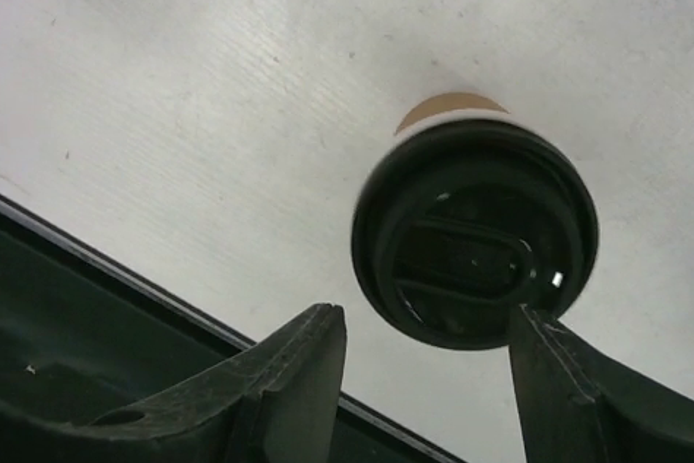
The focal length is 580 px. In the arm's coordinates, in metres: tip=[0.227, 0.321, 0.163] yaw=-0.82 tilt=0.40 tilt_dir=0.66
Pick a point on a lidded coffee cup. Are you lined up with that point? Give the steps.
Lidded coffee cup: at (475, 237)
Spot straight below the gripper: (413, 204)
Error right in the picture: about 0.021 m
Error up in the picture: about -0.011 m
Picture right, in the arm's axes = (cos(yaw), sin(yaw)) = (cos(-0.82), sin(-0.82)) = (0.682, -0.731)
Picture up, in the arm's axes = (-sin(yaw), cos(yaw)) = (0.731, 0.682)
Move = error right * picture right + error up * picture up = 0.021 * (0.682, -0.731) + (-0.011) * (0.731, 0.682) = (0.006, -0.023) m
Target = tip + move = (0.227, 0.321) + (0.006, -0.023) = (0.233, 0.298) m
Distance to move = sqrt(0.006^2 + (-0.023)^2) = 0.024 m
Lined up (within 0.02 m)? 0.024 >= 0.02, so no
